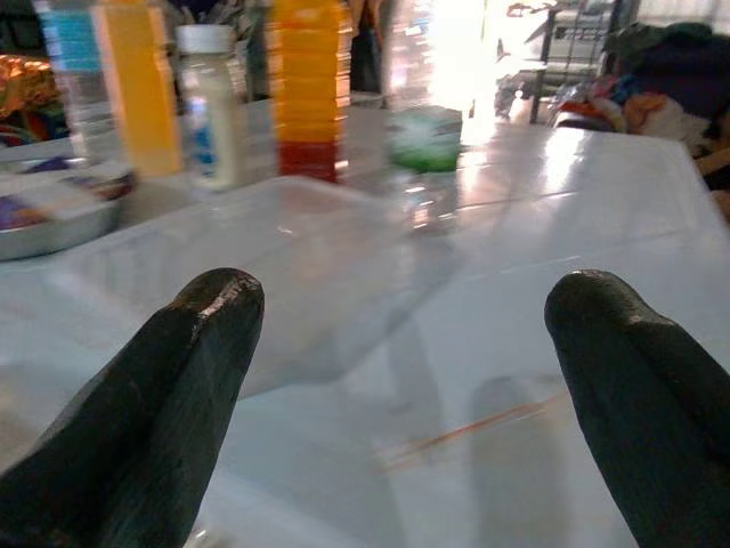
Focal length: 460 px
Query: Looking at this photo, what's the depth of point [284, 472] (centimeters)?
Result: 16.1
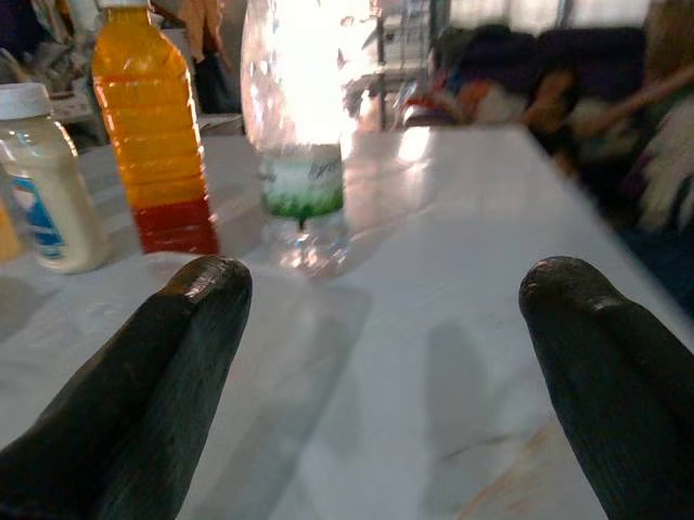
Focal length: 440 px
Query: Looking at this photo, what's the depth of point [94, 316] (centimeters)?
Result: 27.8
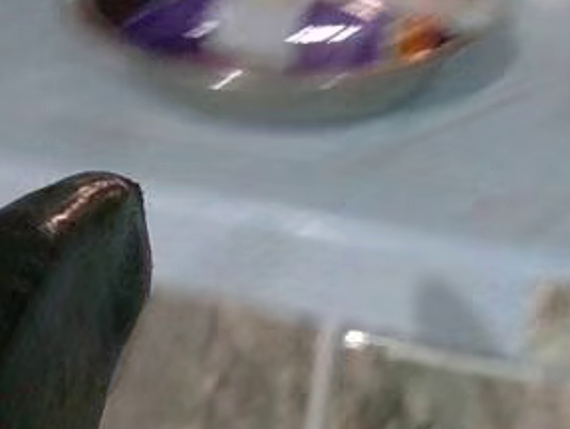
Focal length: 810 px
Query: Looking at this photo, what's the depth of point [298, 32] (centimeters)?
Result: 29.1
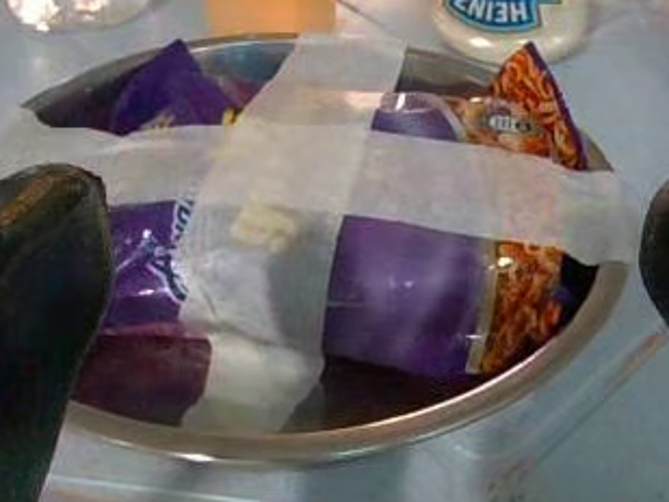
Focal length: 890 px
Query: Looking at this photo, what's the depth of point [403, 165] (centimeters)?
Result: 20.8
